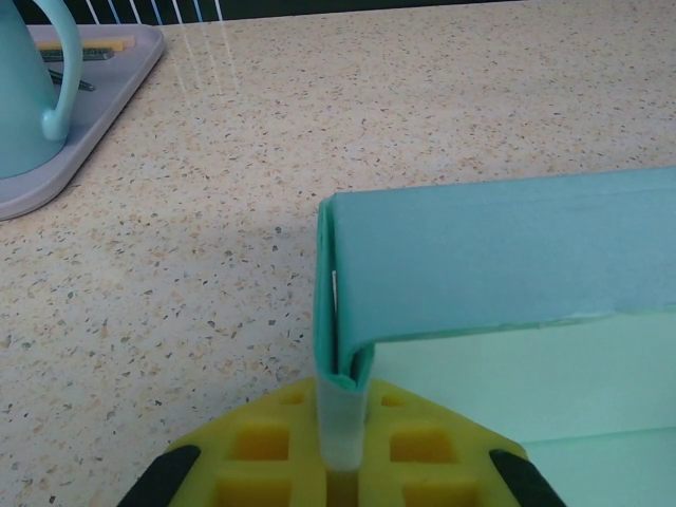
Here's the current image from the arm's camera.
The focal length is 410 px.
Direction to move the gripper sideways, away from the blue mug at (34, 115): right.
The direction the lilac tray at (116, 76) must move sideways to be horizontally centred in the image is right.
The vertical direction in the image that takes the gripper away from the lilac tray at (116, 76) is down.
